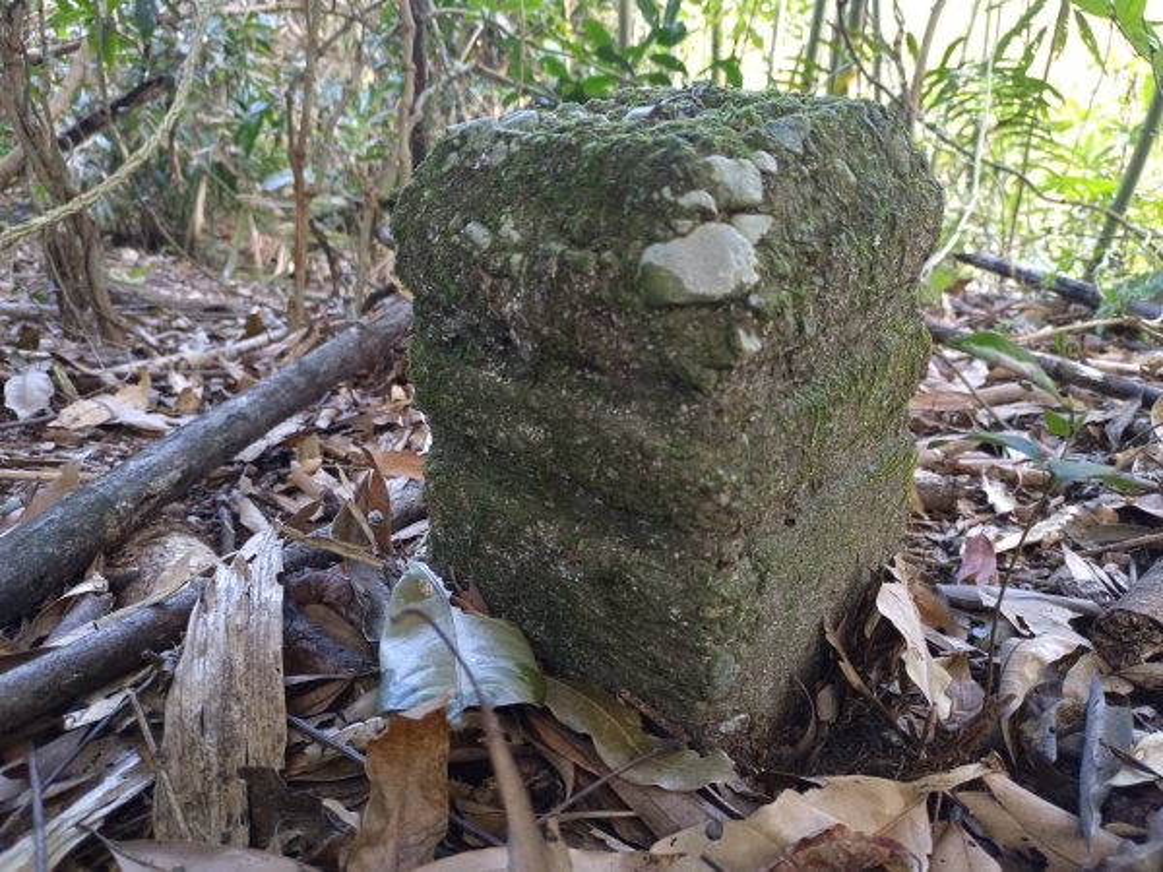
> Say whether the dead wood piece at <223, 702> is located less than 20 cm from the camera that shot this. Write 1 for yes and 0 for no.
0
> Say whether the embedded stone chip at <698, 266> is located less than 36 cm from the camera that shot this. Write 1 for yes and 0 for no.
0
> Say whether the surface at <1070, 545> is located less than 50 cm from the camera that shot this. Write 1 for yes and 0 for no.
0
